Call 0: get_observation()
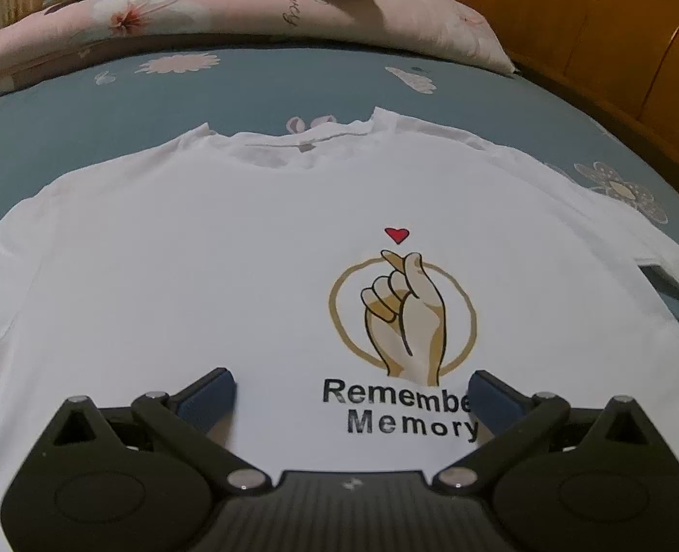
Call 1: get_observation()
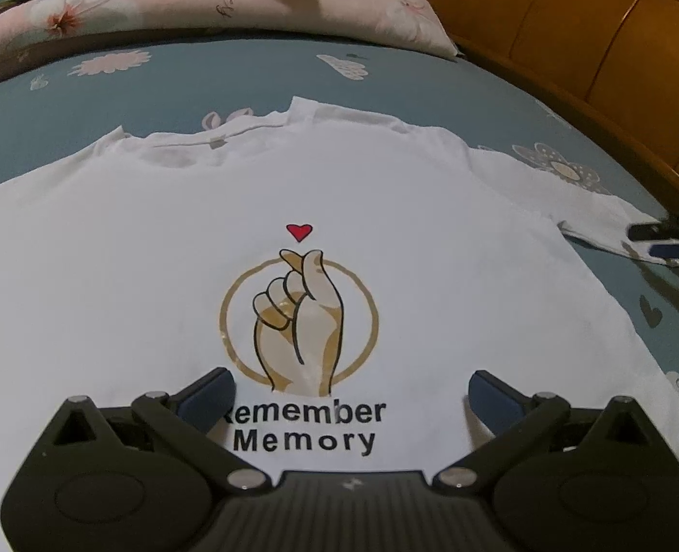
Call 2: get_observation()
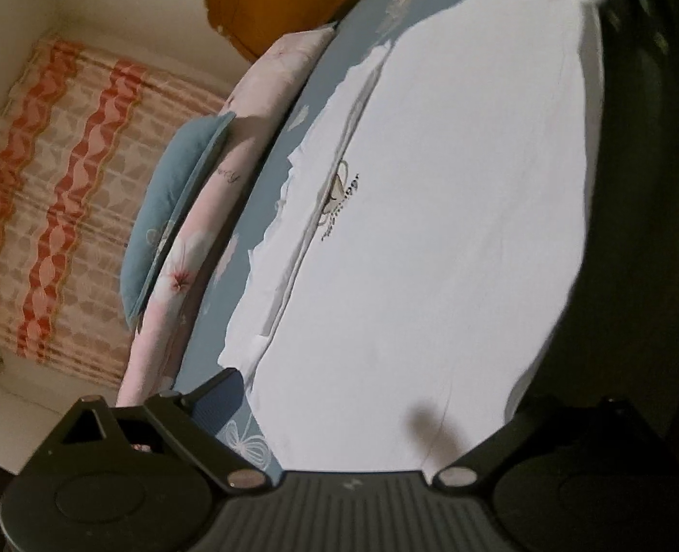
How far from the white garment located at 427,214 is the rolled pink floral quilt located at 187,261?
Approximately 86.0 centimetres.
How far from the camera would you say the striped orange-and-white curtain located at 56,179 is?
Approximately 188.3 centimetres.
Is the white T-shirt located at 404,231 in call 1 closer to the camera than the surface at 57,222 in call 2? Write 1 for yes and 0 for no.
1
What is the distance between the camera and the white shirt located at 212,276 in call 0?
Approximately 17.7 centimetres.
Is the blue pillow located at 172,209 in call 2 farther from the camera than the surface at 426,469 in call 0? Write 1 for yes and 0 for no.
1
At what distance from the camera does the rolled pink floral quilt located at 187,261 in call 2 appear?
Approximately 93.3 centimetres.
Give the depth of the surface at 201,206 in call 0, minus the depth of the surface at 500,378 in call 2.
8.8 centimetres.
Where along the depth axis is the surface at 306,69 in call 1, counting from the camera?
Approximately 45.7 centimetres.
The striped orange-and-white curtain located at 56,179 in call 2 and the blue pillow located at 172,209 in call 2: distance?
Approximately 186.1 centimetres.
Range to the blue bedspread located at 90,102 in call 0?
Approximately 35.9 centimetres.
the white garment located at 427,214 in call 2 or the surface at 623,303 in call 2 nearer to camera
The surface at 623,303 in call 2.
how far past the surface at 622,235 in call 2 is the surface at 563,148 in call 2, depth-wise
Approximately 3.7 centimetres.
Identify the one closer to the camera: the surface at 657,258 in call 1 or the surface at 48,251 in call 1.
The surface at 48,251 in call 1.
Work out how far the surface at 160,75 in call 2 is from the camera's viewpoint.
Approximately 200.8 centimetres.
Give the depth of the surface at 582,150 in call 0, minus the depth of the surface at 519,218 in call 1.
19.0 centimetres.
